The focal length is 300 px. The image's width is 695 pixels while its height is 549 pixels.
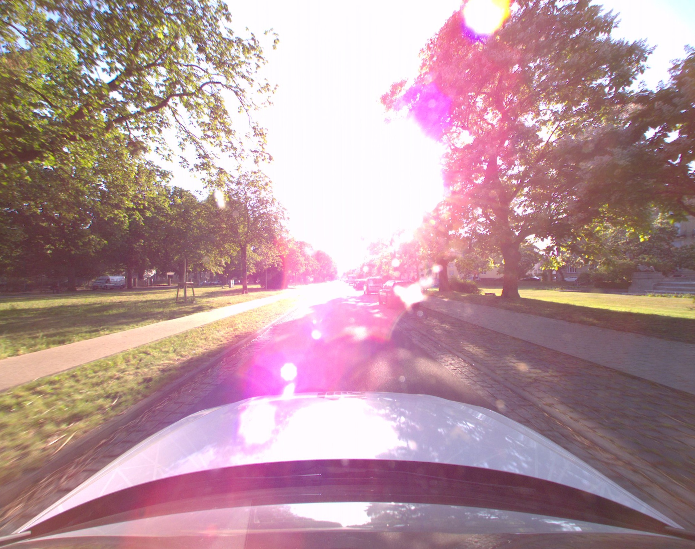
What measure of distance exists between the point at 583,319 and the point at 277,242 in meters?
23.3

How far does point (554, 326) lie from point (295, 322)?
8.18 m

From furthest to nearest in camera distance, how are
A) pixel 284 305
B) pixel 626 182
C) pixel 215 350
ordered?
pixel 284 305 → pixel 626 182 → pixel 215 350

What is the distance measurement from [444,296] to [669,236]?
206 ft

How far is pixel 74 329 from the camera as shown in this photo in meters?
7.74

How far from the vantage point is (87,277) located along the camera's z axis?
53.6m

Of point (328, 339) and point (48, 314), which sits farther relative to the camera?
point (48, 314)

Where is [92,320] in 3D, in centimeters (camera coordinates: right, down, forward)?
(-834, 147, 941)

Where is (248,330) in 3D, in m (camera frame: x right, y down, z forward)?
(-3.02, 1.69, 8.95)

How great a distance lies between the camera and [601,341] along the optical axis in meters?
6.60

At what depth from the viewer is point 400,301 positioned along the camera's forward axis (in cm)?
1510

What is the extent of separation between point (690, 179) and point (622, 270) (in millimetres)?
54043

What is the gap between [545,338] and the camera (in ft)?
23.6

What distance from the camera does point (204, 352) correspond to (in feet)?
20.1

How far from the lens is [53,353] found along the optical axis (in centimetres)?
555

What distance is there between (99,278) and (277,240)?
46768mm

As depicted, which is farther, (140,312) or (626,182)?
(140,312)

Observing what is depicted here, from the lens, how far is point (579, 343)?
655cm

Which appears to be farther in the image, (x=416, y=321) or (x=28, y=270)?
(x=28, y=270)

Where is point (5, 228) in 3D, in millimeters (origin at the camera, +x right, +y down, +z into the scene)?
(-10334, -1362, 8647)

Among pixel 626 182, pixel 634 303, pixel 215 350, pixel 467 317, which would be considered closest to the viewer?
pixel 215 350

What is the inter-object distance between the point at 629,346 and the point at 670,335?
1491 millimetres

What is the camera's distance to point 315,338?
7.89 meters
